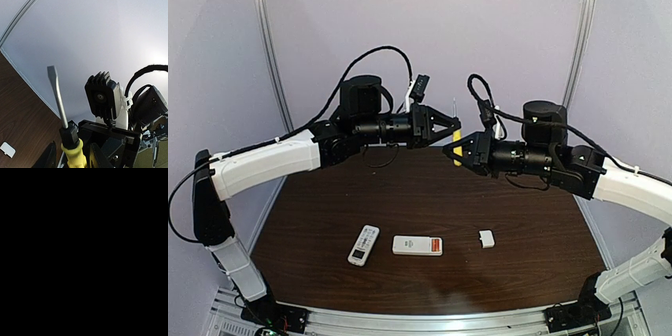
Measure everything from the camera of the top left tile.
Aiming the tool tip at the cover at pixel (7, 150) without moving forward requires 232 mm left and 258 mm down.
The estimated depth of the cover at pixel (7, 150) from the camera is 339 mm.
